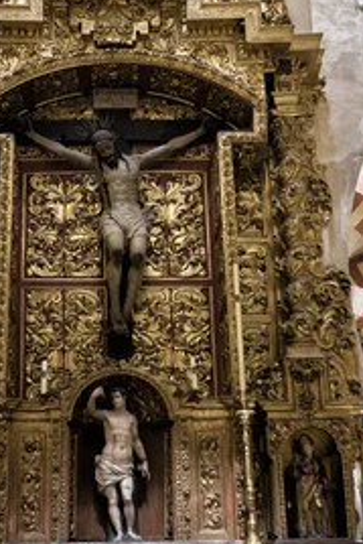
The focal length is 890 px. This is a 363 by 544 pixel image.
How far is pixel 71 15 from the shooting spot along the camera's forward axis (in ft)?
23.0

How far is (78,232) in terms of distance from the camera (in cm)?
688

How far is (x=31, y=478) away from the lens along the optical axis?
20.3ft

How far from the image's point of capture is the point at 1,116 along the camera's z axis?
6945 mm

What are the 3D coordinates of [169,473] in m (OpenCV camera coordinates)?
(-0.09, 1.43, 6.32)

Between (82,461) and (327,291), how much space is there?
2.17 m

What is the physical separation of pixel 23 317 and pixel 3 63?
6.47ft

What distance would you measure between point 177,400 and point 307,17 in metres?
3.78

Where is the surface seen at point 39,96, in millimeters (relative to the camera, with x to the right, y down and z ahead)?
(-1134, -1401, 7059)

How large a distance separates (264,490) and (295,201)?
213 cm

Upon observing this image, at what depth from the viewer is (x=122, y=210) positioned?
6.58m

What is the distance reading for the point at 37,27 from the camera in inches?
272

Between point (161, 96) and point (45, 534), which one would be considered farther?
point (161, 96)

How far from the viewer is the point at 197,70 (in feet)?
22.5

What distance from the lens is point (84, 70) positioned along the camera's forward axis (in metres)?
6.92

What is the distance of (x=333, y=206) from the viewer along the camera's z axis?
24.4ft

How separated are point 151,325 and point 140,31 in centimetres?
228

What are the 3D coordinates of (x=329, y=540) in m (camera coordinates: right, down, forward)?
(0.98, 1.79, 6.04)

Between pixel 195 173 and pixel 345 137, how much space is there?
1.43 metres
